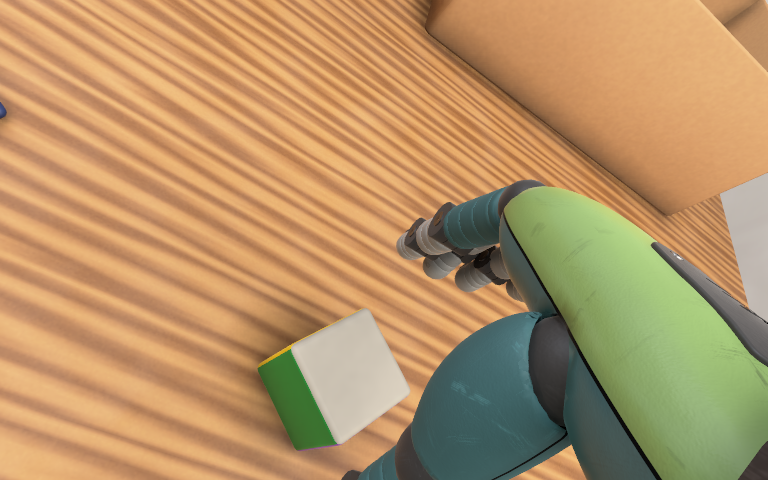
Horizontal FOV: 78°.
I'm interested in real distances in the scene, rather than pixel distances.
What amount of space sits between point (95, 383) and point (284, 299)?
0.382ft

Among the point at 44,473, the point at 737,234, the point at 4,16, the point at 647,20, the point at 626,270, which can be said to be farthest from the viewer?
the point at 737,234

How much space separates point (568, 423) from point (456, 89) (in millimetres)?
498

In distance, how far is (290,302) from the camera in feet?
1.06

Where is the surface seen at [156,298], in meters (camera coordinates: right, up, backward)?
(-0.133, -0.034, -0.278)

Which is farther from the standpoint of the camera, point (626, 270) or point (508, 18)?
point (508, 18)

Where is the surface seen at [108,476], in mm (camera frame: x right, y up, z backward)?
(-135, -116, -233)

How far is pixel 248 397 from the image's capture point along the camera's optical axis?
0.28 m

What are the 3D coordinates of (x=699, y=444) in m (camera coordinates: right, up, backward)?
(0.043, -0.028, -0.065)

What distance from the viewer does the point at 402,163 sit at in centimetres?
43.9

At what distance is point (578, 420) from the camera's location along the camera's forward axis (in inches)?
3.21

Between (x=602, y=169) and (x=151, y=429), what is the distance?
0.62 m

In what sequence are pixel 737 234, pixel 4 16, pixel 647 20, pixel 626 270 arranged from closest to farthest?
pixel 626 270, pixel 4 16, pixel 647 20, pixel 737 234

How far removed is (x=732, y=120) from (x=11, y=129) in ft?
2.25

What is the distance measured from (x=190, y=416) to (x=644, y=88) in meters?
0.56

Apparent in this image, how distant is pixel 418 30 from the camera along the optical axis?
1.782 ft

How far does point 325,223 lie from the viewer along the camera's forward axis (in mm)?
364

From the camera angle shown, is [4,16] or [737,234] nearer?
[4,16]

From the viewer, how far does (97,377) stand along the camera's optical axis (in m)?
0.25

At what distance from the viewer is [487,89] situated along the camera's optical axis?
1.880 feet

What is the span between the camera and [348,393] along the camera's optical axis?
0.26 meters

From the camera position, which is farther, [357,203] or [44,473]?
[357,203]

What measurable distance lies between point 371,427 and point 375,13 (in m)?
0.42
